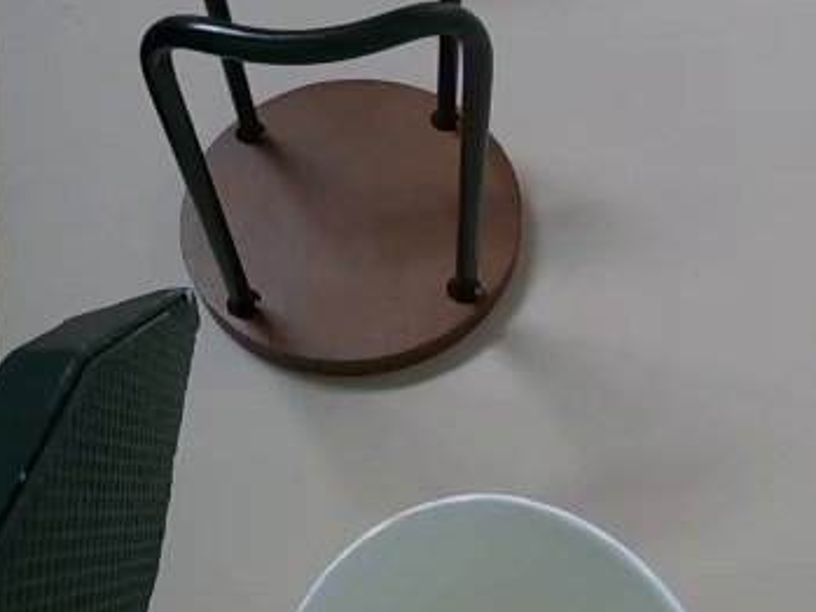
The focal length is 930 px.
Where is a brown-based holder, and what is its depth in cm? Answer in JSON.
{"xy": [368, 192], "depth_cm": 29.1}
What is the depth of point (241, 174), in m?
0.294
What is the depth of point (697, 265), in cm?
28.4
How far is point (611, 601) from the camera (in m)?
0.171
